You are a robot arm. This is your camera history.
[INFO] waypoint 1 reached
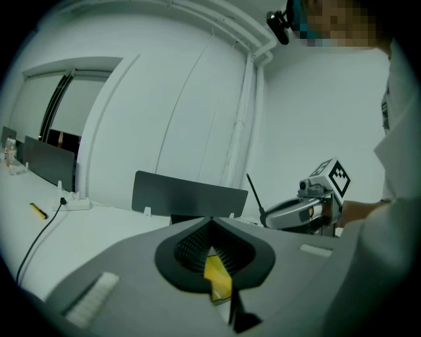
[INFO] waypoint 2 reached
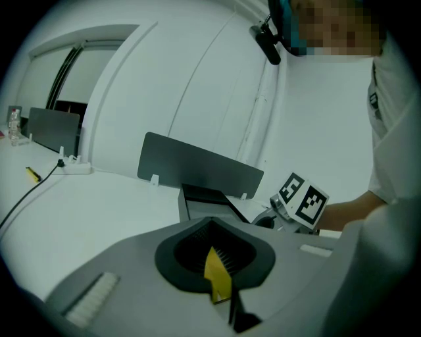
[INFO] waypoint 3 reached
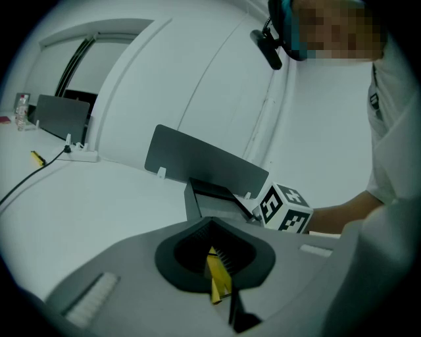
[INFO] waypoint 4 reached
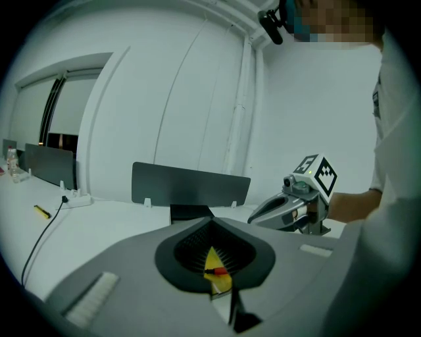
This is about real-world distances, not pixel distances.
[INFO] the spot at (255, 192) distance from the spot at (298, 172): 34.2 inches
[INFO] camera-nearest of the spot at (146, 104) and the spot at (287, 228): the spot at (287, 228)
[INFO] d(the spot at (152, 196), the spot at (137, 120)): 19.0 inches
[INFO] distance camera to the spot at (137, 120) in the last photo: 20.0 inches
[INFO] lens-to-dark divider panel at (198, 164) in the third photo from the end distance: 20.9 inches
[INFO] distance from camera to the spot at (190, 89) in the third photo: 20.2 inches
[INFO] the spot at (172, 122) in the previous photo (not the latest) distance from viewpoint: 21.1 inches
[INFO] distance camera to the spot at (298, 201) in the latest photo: 5.2 inches
